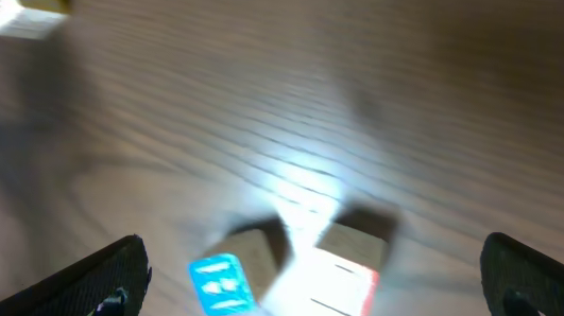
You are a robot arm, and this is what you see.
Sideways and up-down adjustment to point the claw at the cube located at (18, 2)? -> 0.164 meters to the left, then 0.059 meters up
